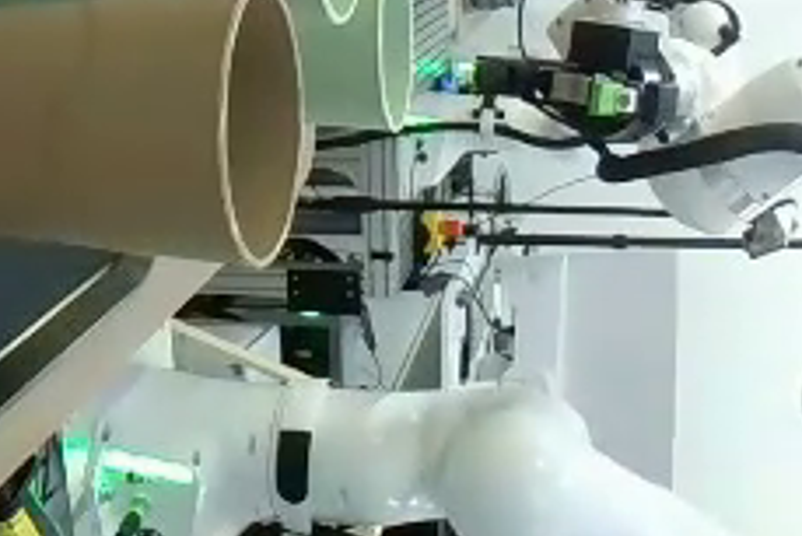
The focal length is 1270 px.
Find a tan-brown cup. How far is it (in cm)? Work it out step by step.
Pixel: (127, 120)
Endpoints: (33, 9), (52, 240)
Size in the image = √((52 - 33)² + (240 - 9)²) = 232 px
Real size ≈ 6.9 cm
Depth = focal length · real size / size in the image = 1270 · 6.9 / 232 = 37.8 cm
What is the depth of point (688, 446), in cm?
344.0
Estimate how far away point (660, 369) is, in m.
2.434
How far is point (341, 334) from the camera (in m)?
2.826
